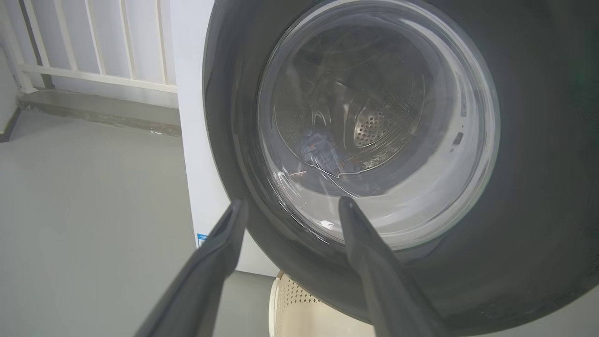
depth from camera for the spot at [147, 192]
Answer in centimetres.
76.9 centimetres.
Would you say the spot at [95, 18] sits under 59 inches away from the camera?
Yep.
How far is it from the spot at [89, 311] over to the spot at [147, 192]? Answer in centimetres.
39.2 centimetres.
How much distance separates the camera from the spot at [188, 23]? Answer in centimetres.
32.3 centimetres.
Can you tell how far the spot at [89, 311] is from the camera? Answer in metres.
0.445 metres.
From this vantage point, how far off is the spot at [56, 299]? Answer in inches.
17.7 inches.
